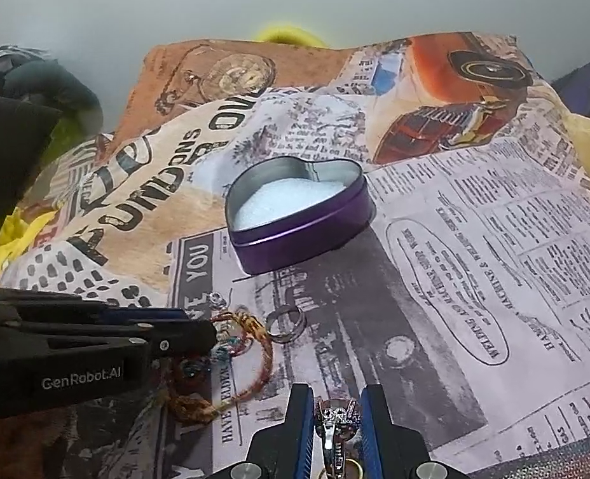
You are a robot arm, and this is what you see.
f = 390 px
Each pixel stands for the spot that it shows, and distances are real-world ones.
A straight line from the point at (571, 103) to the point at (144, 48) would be 160.0 cm long.
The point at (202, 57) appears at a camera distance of 65.1 cm.
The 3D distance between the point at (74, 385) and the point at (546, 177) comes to 32.0 cm.
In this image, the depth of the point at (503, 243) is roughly 21.1 cm.
